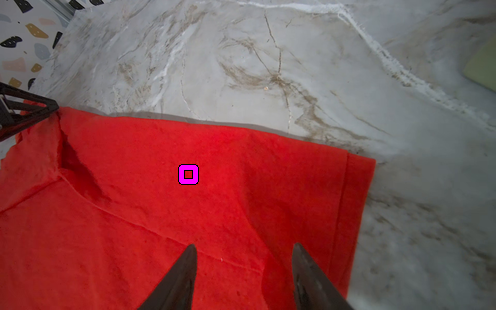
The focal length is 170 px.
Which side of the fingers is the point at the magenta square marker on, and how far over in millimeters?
58 mm left.
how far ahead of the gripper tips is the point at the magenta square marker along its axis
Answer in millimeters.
96 mm.
